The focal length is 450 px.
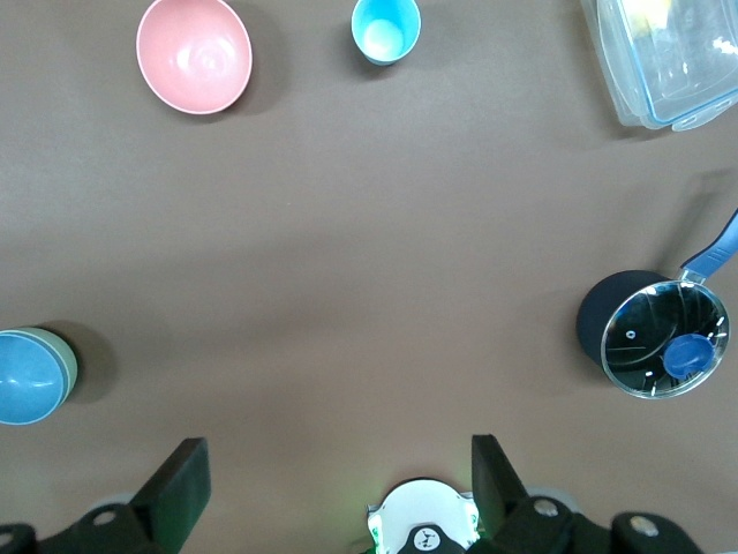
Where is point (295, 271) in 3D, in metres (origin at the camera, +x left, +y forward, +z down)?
(0.110, 0.647, -0.010)

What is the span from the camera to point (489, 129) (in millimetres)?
600

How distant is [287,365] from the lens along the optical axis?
0.686m

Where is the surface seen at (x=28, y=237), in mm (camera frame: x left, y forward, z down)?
(489, 629, -59)

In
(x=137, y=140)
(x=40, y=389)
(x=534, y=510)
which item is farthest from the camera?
(x=40, y=389)

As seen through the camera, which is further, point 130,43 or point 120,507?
point 130,43

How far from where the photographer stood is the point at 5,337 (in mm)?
614

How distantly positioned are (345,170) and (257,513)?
58.9 centimetres

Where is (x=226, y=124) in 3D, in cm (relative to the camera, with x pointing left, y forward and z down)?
(19.4, 59.4, -20.7)

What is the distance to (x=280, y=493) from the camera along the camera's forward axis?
747mm

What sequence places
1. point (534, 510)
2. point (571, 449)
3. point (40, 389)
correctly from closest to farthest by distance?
1. point (534, 510)
2. point (40, 389)
3. point (571, 449)

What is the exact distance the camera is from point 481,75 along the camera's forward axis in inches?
22.90

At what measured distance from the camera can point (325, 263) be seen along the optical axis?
2.115 ft

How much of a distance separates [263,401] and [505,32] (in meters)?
0.627

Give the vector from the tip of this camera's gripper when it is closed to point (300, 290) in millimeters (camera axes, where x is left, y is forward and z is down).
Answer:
(94, 491, -43)

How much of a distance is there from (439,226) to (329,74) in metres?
0.251

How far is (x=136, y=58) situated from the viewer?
0.571m

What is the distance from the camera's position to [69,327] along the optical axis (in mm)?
665

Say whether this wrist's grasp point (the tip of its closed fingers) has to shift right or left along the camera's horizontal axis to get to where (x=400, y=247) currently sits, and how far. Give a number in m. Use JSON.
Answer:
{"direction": "right", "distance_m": 0.052}

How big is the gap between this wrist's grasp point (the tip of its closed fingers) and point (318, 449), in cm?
60.8

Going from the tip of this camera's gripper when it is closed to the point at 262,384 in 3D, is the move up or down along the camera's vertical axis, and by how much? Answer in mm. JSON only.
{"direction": "down", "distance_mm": 105}

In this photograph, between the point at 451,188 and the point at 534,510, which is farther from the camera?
the point at 451,188

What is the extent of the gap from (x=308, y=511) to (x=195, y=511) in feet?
2.298

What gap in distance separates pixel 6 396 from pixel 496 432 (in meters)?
0.739

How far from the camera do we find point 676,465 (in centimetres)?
74.3

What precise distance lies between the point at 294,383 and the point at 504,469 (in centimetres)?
60.2

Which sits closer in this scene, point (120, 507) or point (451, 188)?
point (120, 507)
